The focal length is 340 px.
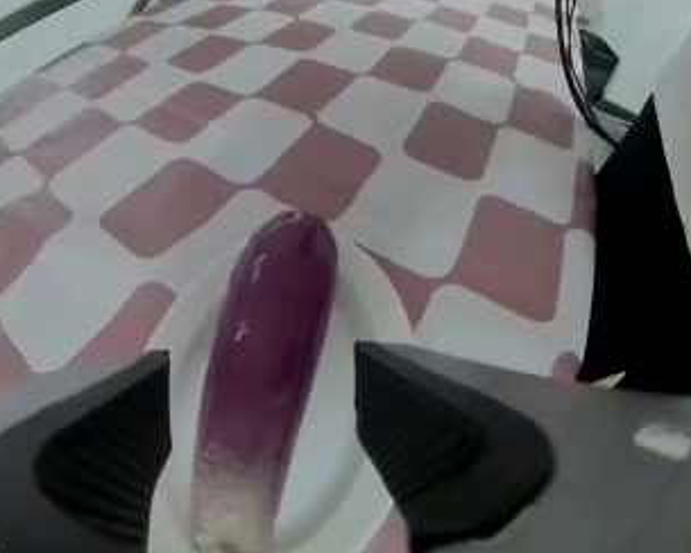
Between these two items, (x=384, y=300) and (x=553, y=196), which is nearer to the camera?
(x=384, y=300)

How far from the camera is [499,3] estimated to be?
0.450 meters

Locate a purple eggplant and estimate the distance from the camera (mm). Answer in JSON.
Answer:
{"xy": [263, 359], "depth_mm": 113}

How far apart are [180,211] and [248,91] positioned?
0.148m

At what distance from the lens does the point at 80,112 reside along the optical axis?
238 mm

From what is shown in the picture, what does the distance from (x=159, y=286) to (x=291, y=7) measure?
1.394 feet

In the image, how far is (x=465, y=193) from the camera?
0.791 feet

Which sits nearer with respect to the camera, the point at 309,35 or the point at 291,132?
the point at 291,132

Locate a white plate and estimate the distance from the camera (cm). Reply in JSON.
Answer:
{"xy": [361, 293], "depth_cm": 18.6}

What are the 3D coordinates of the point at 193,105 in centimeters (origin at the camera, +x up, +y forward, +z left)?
(15.1, 25.8, 13.2)

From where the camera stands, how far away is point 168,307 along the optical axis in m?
0.174

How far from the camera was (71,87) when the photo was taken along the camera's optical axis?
25.5 cm

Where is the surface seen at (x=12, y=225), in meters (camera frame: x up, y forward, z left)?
(0.024, 0.174, 0.238)

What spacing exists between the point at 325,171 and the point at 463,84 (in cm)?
19.1

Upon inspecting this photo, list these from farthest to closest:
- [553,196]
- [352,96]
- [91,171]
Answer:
[352,96] > [553,196] > [91,171]

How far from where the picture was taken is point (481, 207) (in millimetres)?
236

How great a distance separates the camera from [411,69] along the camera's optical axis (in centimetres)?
31.6

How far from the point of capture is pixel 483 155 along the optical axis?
26.3cm

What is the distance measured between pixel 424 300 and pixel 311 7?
0.421 metres
